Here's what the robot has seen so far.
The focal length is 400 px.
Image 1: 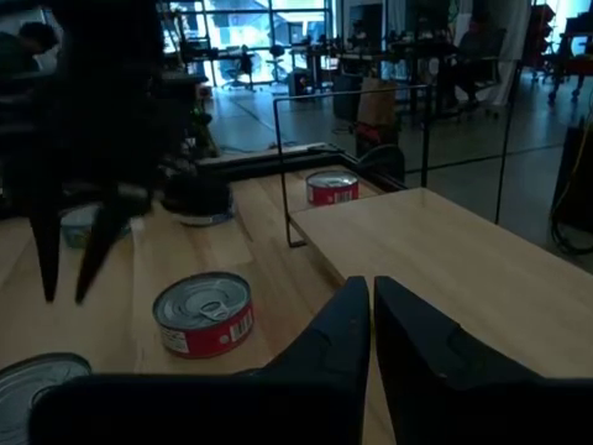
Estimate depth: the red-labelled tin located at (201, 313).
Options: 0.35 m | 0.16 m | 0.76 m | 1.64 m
0.35 m
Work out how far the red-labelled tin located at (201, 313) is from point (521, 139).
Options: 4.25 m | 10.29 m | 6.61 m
4.25 m
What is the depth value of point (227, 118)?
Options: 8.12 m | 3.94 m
3.94 m
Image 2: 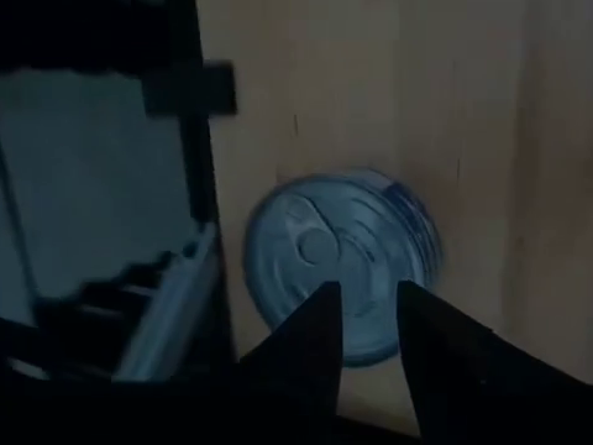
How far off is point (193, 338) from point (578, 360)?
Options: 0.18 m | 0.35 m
0.18 m
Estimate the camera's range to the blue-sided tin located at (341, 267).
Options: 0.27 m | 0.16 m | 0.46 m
0.16 m
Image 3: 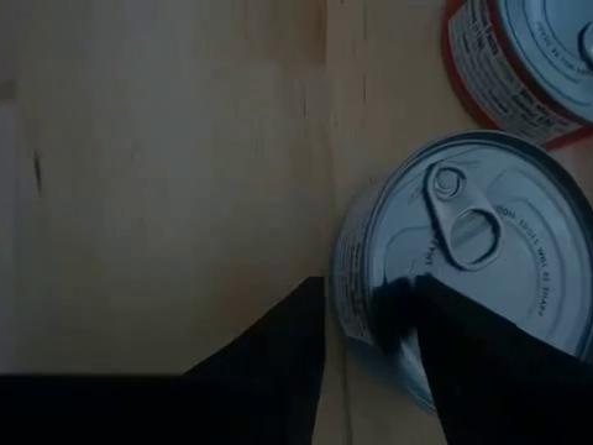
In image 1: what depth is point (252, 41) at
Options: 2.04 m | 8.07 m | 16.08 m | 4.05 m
4.05 m
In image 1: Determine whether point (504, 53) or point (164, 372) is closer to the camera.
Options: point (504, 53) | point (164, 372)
point (164, 372)
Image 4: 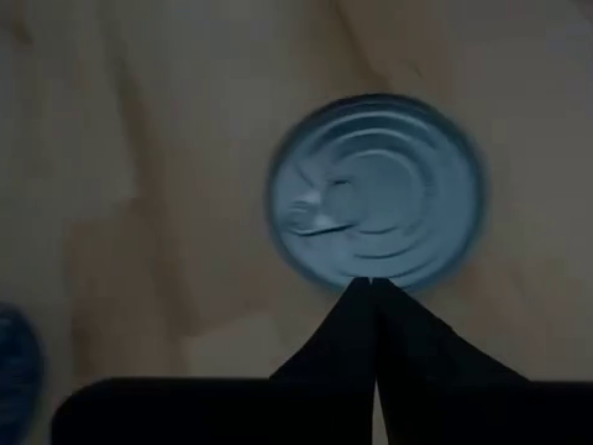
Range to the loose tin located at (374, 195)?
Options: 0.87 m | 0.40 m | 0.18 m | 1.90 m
0.18 m
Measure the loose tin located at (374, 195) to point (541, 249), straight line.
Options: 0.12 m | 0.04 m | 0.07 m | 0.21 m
0.07 m
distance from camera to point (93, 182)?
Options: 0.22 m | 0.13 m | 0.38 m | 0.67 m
0.22 m
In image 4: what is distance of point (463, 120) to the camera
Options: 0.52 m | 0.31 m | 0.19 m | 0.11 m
0.19 m
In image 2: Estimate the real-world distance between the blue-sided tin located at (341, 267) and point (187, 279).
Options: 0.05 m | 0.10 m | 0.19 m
0.10 m
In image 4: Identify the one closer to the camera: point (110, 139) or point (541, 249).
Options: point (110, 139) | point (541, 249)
point (541, 249)
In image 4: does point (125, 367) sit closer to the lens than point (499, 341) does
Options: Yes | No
No
